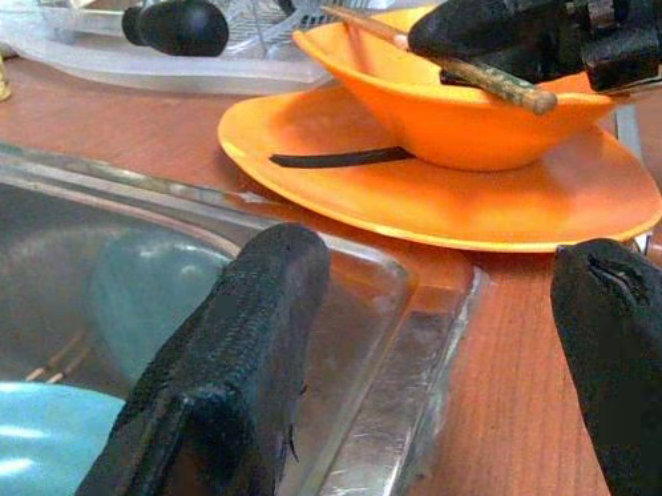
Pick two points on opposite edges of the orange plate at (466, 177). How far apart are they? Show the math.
Physical span ≈ 21.9 cm
Edges: (219, 139), (661, 208)
Span in pixels = √((661 − 219)² + (208 − 139)²) = 447 px
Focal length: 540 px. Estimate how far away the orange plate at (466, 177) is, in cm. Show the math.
Depth = focal length × physical span / span in pixels = 540 × 21.9 / 447 = 26.5 cm
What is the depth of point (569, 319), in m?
0.10
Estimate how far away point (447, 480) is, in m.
0.14
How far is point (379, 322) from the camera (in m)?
0.19
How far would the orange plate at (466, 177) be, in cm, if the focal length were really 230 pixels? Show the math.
Depth = focal length × physical span / span in pixels = 230 × 21.9 / 447 = 11.3 cm
